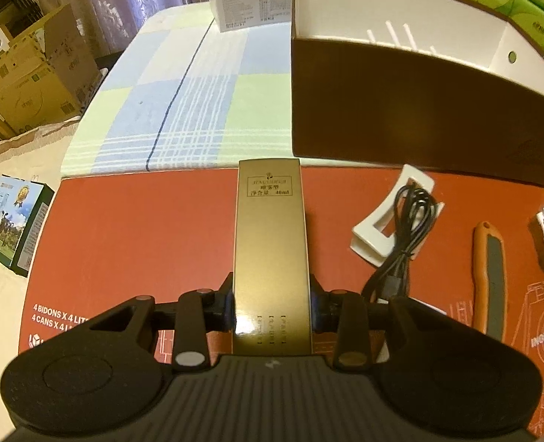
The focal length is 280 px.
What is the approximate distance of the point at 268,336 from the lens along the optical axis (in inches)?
4.40

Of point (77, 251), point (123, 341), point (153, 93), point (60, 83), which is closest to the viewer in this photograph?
point (123, 341)

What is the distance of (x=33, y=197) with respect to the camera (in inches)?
17.09

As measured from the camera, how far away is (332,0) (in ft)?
0.936

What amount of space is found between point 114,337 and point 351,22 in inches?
17.08

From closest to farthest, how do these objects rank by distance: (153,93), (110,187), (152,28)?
(110,187) < (153,93) < (152,28)

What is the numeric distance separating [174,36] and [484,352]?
1.706ft

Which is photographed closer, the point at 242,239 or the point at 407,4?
the point at 242,239

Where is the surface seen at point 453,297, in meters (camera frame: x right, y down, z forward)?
(0.146, 0.063, 0.184)

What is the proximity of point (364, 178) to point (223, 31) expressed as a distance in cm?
33.3

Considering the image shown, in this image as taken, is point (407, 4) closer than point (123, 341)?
No

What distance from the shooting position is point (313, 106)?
18.8cm

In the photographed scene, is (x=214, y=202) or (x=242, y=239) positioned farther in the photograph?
(x=214, y=202)

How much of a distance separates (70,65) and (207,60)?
818mm

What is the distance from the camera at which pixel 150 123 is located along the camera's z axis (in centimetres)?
27.9

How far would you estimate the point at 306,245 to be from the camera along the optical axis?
128 mm

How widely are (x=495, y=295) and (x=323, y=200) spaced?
168mm

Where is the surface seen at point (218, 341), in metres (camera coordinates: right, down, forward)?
(-0.036, 0.082, 0.174)

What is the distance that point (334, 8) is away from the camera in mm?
296

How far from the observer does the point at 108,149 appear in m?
0.267

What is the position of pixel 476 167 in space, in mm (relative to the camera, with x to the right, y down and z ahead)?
(206, -52, 220)

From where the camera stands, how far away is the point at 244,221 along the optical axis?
134mm
